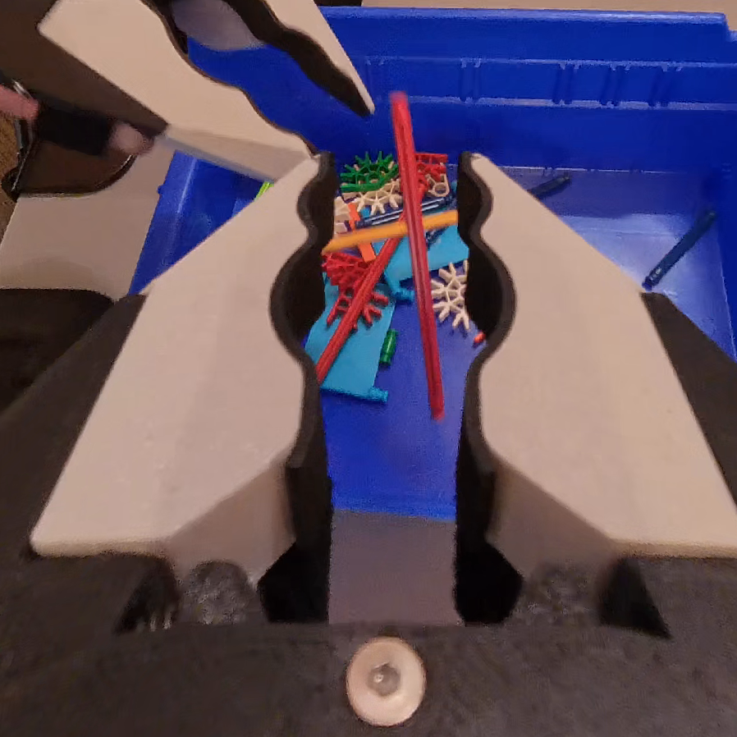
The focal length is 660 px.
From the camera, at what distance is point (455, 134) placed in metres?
0.335

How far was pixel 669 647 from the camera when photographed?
57mm

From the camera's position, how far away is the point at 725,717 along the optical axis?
5.4 cm

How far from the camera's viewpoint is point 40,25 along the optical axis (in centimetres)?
15.6

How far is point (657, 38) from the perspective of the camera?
263 mm

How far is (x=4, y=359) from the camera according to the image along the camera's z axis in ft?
1.095

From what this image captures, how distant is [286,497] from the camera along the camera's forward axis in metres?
0.075
